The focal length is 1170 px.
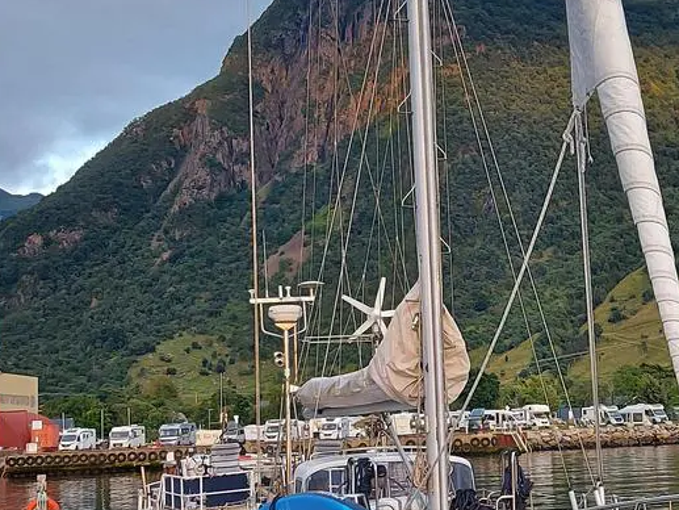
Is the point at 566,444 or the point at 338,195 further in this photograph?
the point at 566,444

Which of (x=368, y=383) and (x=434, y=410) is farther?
(x=368, y=383)

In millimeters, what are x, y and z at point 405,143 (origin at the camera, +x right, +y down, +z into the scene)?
(986, -1665, 17557)

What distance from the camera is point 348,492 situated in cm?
1449

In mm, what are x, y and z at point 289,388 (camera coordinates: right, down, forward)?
(-652, 1756, 15498)

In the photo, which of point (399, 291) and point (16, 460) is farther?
point (16, 460)

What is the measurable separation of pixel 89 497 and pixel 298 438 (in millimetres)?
41626

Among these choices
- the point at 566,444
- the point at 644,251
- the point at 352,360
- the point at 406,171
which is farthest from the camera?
the point at 566,444

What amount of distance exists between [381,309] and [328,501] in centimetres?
650

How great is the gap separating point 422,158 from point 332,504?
3224 mm

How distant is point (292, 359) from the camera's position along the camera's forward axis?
15.9 meters

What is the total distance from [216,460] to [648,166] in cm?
1513

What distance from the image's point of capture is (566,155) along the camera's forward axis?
10528mm

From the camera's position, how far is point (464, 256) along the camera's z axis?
78378 millimetres

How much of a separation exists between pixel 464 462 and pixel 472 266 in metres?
64.8

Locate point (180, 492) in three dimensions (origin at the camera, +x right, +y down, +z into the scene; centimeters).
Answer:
(-254, 381, 1905)

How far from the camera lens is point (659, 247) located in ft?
26.0

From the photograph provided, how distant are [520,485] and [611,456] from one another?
204 ft

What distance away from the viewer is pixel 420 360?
36.9 ft

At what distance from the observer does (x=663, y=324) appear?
302 inches

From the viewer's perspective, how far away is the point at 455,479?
13.8m

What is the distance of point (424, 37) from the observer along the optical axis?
1092 centimetres

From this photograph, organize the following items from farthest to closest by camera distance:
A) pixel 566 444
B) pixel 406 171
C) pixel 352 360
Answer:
pixel 566 444 > pixel 352 360 > pixel 406 171
